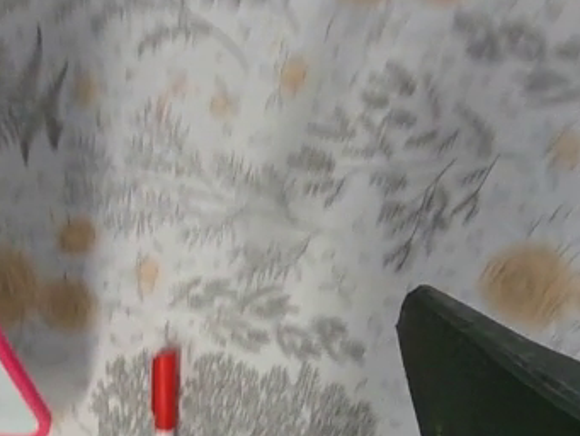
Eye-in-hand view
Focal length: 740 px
Q1. What is the distance between the camera and point (378, 406)?
A1. 384 mm

Q2. Need depth of point (82, 367) from the camera.
A2. 398 mm

Q3. For this image, determine the depth of point (252, 310).
A3. 390 mm

Q4. Is point (7, 43) or is point (422, 339) the farther one from the camera?
A4. point (7, 43)

Q5. Distance of point (87, 258) from the lens?
A5. 398 mm

Q6. Looking at this photo, what's the depth of point (108, 390)?
A6. 397 mm

